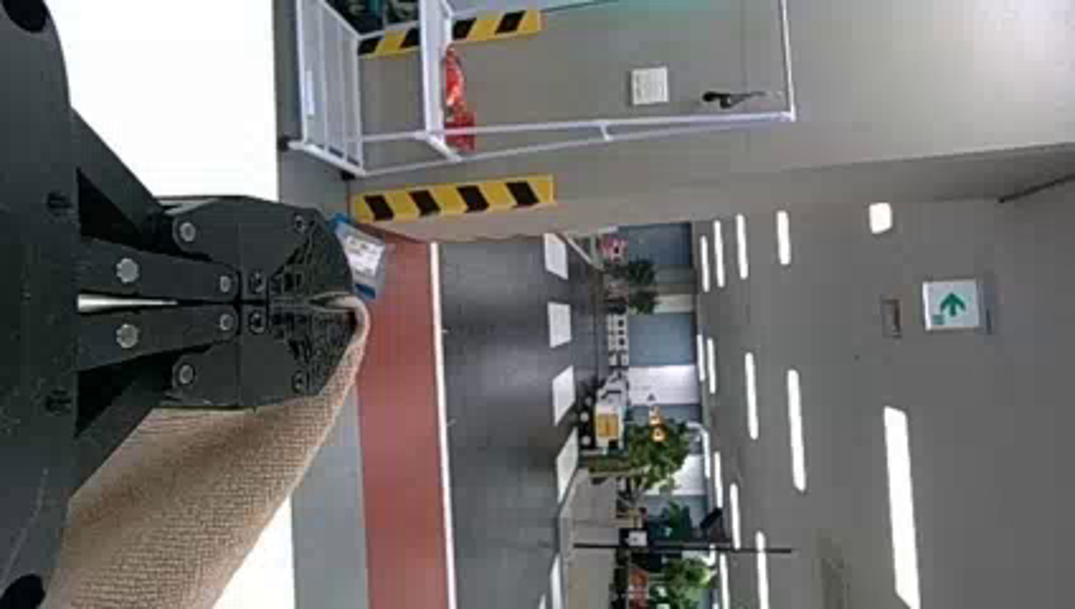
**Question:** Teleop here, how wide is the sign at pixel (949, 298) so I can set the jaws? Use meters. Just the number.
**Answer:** 0.24

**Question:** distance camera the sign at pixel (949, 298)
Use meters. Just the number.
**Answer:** 2.54

